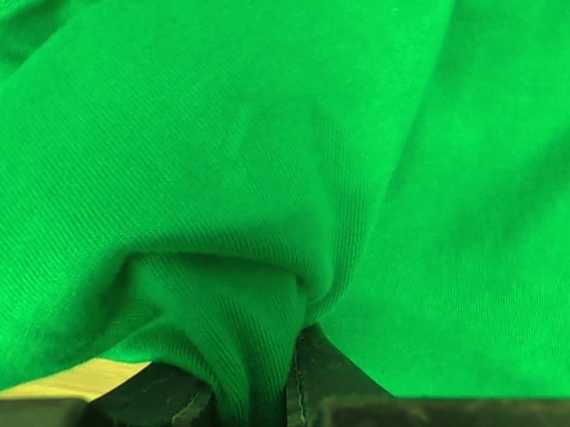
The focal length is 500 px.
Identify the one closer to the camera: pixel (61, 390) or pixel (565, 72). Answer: pixel (565, 72)
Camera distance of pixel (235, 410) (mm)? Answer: about 83 mm
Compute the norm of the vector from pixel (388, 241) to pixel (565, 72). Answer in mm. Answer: about 76 mm
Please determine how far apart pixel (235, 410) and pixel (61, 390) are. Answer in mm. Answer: about 225 mm
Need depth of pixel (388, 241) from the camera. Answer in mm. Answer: about 155 mm
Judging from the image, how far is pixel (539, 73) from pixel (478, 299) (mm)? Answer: about 74 mm
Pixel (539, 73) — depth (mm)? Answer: about 159 mm
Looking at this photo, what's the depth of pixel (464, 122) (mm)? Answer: about 156 mm
